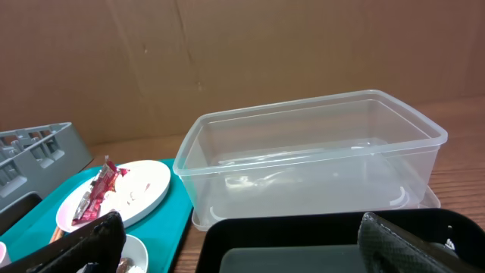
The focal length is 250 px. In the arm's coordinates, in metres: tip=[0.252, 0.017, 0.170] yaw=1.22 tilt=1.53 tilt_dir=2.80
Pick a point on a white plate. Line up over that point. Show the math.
White plate: at (148, 171)
Going straight down, the gripper lands: below the picture
Offset right in the picture ≈ -0.213 m
Offset up in the picture ≈ 0.327 m
Picture right, in the arm's axes = (cos(yaw), sin(yaw)) = (cos(1.22), sin(1.22)) = (0.344, 0.939)
Picture up, in the arm's axes = (-sin(yaw), cos(yaw)) = (-0.939, 0.344)
Move = offset right × picture right + offset up × picture up = -0.213 × (0.344, 0.939) + 0.327 × (-0.939, 0.344) = (-0.380, -0.088) m
Target = tip + move = (0.252, 0.017) + (-0.380, -0.088) = (-0.128, -0.071) m
Length of the move = √((-0.380)² + (-0.088)²) = 0.390 m
Lined up before moving (within 0.02 m)? 0.390 ≥ 0.02, so no
